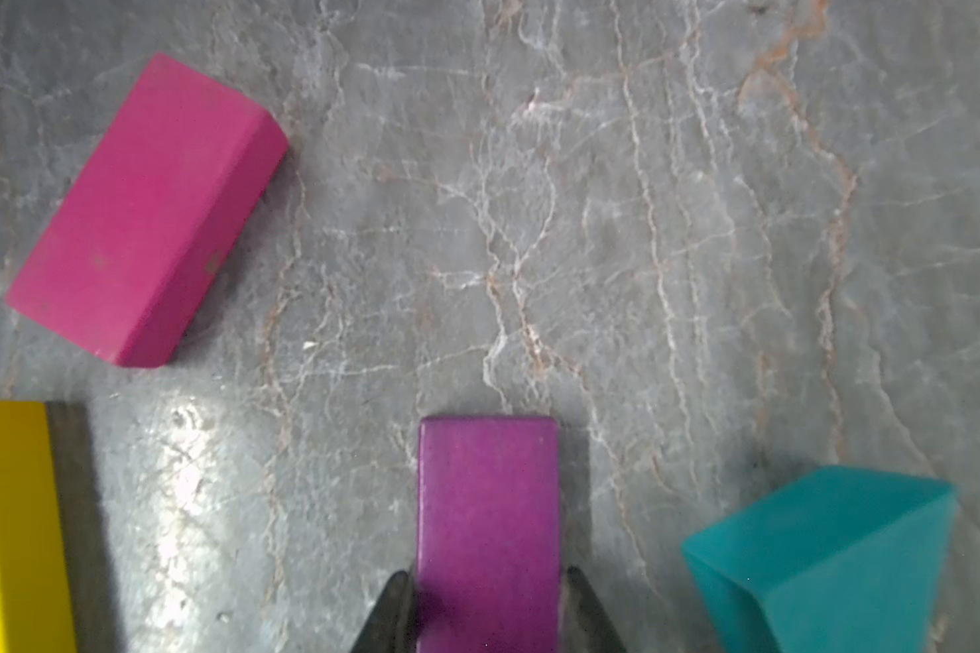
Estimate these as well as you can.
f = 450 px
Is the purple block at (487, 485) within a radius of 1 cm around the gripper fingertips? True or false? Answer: False
